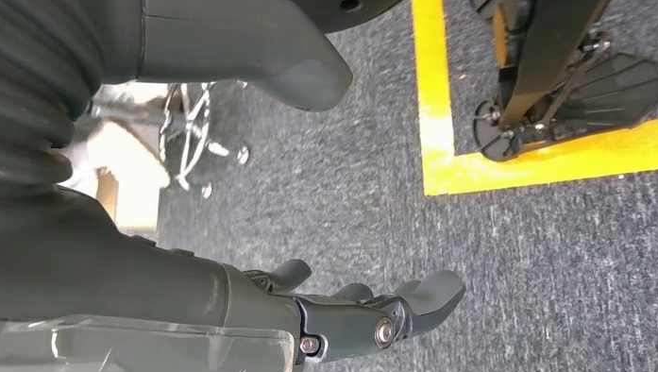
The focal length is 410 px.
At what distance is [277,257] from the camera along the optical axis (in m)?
0.915

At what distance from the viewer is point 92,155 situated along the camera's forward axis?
1030 millimetres

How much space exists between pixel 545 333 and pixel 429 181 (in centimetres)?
27.0

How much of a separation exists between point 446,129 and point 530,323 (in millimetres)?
303

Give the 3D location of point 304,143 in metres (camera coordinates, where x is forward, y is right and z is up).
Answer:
(0.875, -0.051, 0.090)

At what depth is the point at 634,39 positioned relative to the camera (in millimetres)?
456

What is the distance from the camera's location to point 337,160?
2.627ft

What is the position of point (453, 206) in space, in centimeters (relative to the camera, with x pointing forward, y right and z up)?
(61.3, 19.1, -3.1)

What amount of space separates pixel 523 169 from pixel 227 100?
81.7cm

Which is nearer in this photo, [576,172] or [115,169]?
[576,172]

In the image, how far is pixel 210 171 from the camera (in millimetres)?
1152

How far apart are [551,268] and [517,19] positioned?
1.152 ft

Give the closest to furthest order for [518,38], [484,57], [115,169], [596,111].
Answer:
[518,38] < [596,111] < [484,57] < [115,169]

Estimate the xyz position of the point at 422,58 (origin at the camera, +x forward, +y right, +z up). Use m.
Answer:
(0.674, 0.158, 0.215)

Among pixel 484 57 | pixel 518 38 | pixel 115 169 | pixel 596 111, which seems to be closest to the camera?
pixel 518 38

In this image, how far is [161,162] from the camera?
109.5 centimetres

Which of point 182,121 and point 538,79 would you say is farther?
point 182,121

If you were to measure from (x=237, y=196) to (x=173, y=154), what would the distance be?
0.303 meters

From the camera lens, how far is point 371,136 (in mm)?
744

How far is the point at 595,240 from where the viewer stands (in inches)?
18.62

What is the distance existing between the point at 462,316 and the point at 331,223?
308 millimetres

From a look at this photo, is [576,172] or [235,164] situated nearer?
[576,172]

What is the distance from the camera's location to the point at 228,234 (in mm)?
1060
